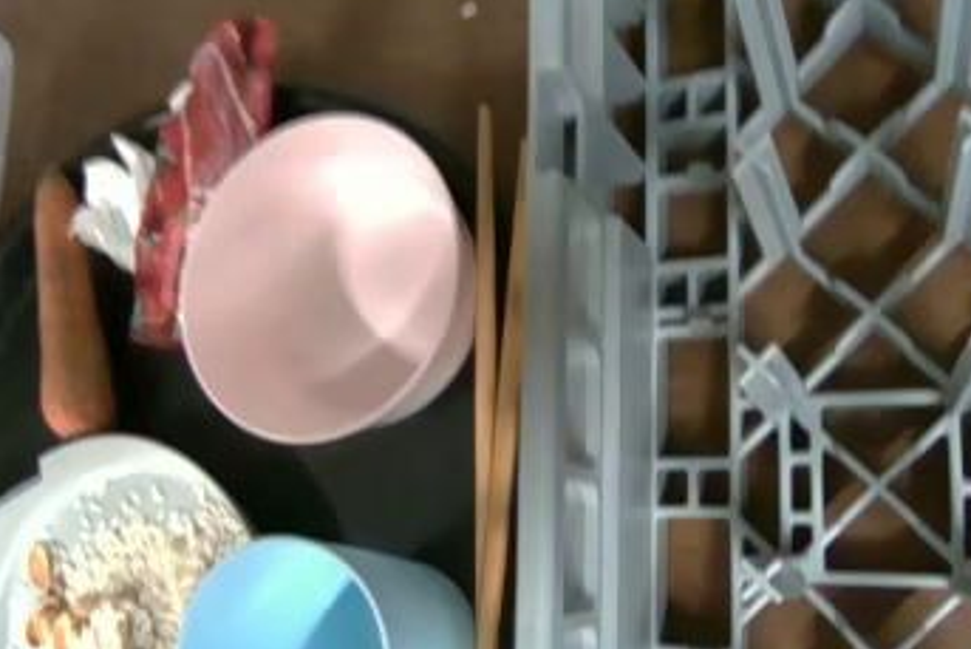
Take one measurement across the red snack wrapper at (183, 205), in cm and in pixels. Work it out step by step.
Actual size ≈ 14.2 cm
Edge pixels: (131, 335), (259, 20)
Size in the image = sqrt((259 - 131)^2 + (335 - 20)^2) = 340 px
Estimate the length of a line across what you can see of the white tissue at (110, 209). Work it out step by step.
Actual size ≈ 5.1 cm
Edge pixels: (102, 249), (125, 138)
Size in the image = sqrt((125 - 102)^2 + (249 - 138)^2) = 113 px
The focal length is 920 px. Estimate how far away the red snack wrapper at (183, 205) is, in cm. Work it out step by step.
Distance = focal length * actual size / size in the image = 920 * 14.2 / 340 = 38.4 cm
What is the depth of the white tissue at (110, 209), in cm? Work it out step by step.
Distance = focal length * actual size / size in the image = 920 * 5.1 / 113 = 41.5 cm
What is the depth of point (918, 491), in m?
0.279
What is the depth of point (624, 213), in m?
0.327
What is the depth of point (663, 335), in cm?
31.4
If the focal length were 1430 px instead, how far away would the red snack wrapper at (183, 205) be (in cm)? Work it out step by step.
Distance = focal length * actual size / size in the image = 1430 * 14.2 / 340 = 59.7 cm
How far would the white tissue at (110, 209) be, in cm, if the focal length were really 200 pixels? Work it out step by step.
Distance = focal length * actual size / size in the image = 200 * 5.1 / 113 = 9.0 cm
